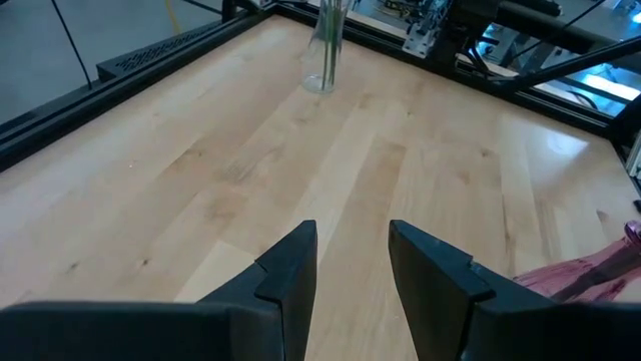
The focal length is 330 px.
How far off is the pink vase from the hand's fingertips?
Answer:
About 224 mm.
